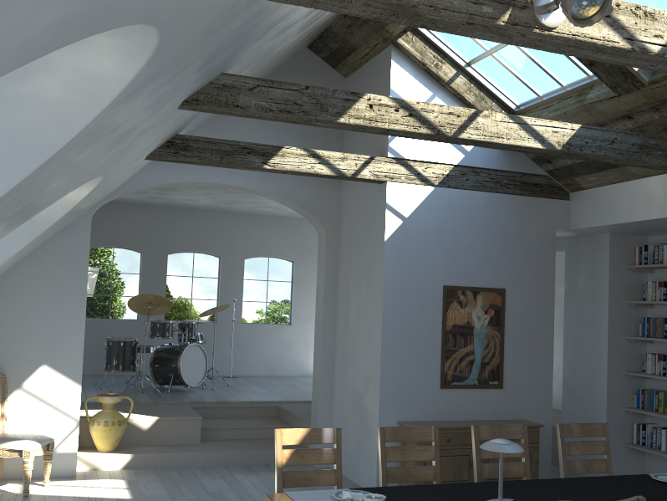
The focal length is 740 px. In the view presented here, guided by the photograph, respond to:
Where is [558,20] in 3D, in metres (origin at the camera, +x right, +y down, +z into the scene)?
(1.02, -1.04, 3.39)

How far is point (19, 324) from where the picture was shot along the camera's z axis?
7.33 meters

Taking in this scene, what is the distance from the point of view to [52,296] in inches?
293

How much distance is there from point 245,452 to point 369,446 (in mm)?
1646

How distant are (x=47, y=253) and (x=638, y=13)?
5940 millimetres

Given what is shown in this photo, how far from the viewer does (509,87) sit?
7624 millimetres

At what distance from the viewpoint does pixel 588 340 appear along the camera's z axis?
8.57 m

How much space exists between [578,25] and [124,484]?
6.02m

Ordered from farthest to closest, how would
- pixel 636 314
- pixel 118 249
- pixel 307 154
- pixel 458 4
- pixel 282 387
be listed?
1. pixel 118 249
2. pixel 282 387
3. pixel 636 314
4. pixel 307 154
5. pixel 458 4

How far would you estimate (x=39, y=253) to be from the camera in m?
7.43

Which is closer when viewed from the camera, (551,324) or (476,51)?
(476,51)

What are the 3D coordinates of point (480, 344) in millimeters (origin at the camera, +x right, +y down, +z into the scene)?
(1520, 971, 7689)

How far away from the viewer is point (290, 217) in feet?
45.3

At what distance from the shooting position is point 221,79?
16.0 feet

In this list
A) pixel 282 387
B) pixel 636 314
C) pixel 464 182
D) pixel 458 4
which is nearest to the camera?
pixel 458 4

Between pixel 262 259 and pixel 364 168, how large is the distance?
6.58 meters

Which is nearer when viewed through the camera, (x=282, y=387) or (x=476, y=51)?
(x=476, y=51)

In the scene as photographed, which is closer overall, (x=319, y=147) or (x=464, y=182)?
(x=464, y=182)

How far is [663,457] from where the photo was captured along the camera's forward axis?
26.6 feet

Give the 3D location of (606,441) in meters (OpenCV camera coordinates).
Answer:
(2.12, 1.48, 5.76)

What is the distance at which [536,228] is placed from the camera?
26.3 feet

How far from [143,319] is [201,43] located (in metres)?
10.1

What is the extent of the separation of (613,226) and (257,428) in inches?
187
